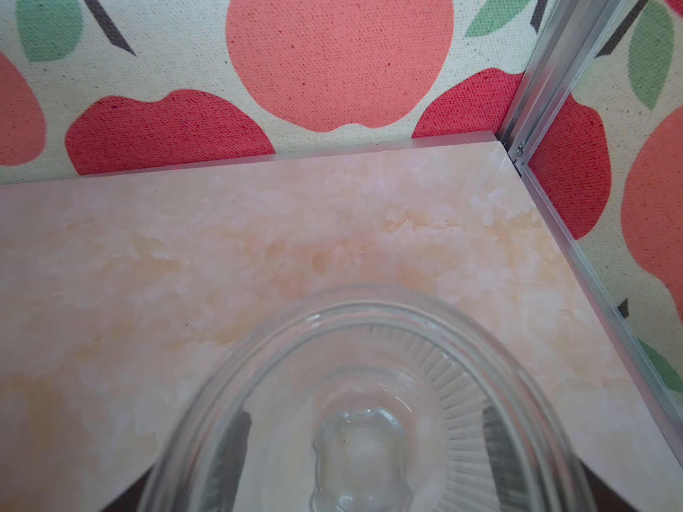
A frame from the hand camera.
The round-shouldered jar located at <373, 350> sits 3.9 in from the gripper's fingertips.
